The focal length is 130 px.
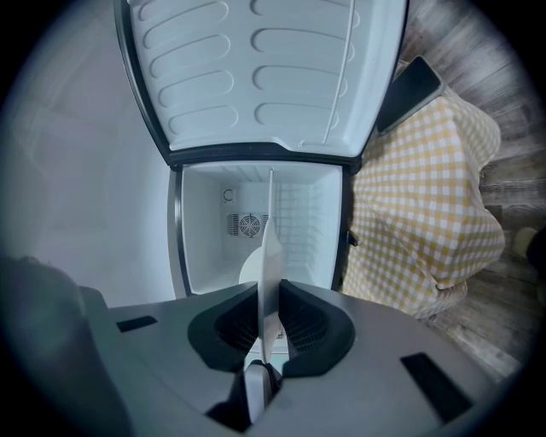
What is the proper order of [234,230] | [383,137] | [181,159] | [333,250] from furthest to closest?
[234,230]
[333,250]
[181,159]
[383,137]

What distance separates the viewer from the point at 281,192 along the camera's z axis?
498 mm

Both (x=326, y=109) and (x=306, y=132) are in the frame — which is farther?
(x=306, y=132)

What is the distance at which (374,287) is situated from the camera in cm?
21.0

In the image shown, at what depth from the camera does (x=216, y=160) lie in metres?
0.279

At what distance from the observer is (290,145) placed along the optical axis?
193 mm

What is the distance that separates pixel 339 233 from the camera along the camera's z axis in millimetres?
307

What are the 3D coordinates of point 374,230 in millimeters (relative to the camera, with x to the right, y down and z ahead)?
(215, 26, 231)

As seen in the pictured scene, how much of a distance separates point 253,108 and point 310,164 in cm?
17.2

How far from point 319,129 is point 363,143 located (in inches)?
3.26

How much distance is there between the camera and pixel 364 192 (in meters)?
0.260

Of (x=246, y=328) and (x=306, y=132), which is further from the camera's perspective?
(x=306, y=132)

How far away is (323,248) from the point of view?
381 millimetres

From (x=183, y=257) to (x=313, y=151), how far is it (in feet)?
1.335

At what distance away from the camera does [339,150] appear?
0.189 m

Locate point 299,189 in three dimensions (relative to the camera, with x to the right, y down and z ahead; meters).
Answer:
(0.106, -0.112, 0.495)

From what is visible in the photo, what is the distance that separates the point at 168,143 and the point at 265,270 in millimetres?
318

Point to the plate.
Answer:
[269, 255]
